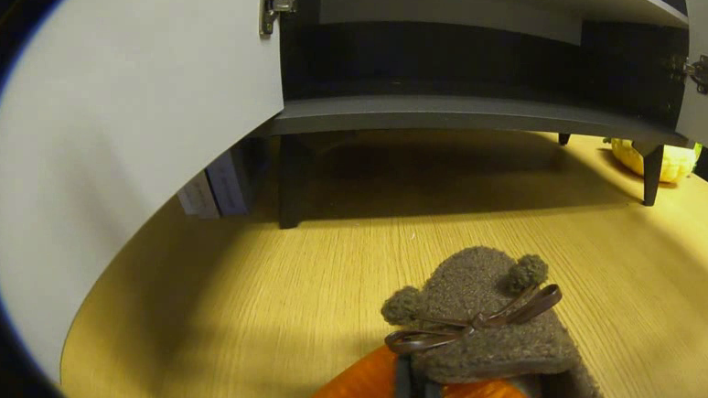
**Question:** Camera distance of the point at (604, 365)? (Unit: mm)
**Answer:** 106

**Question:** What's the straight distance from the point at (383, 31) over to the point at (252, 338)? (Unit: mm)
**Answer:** 489

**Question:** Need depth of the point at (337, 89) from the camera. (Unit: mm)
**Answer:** 334

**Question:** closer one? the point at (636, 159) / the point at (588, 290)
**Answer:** point at (588, 290)

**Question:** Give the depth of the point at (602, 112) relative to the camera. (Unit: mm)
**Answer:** 245

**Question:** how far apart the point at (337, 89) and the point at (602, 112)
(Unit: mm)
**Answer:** 331

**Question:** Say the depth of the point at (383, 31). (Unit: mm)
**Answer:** 405

